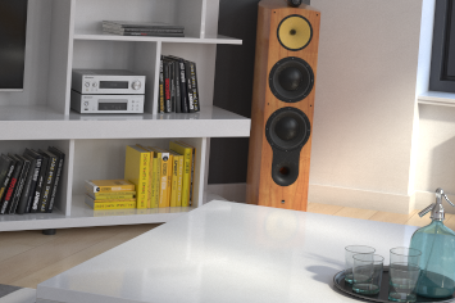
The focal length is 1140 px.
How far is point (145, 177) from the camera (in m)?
5.19
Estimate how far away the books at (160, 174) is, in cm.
522.9
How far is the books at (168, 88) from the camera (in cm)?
527.6
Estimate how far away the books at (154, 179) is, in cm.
519.2
